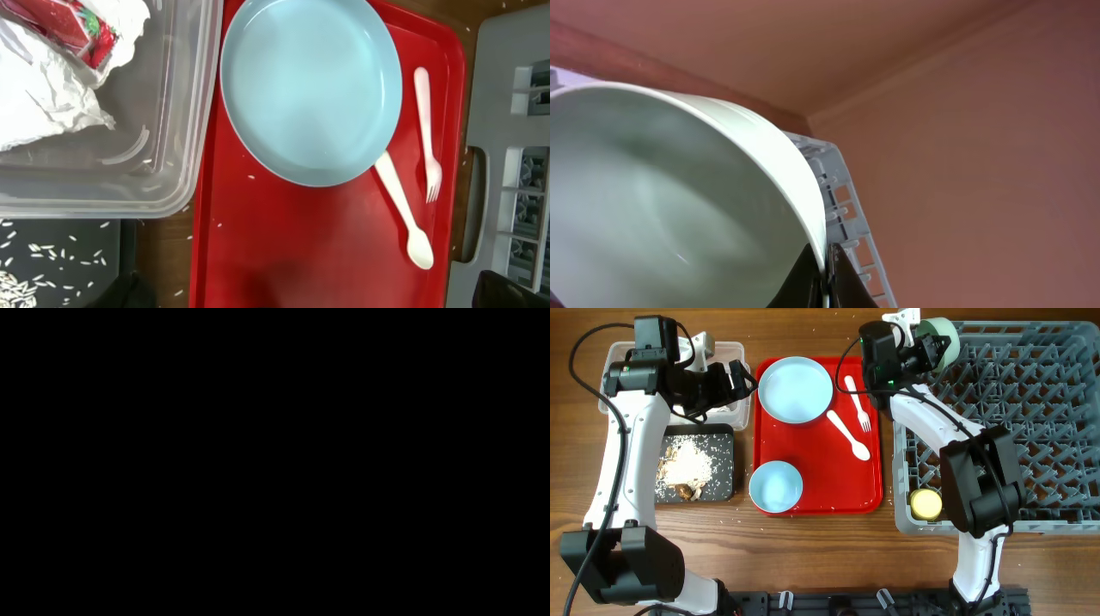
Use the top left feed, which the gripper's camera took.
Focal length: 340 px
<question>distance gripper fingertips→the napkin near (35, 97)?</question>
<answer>Approximately 0.200 m.</answer>
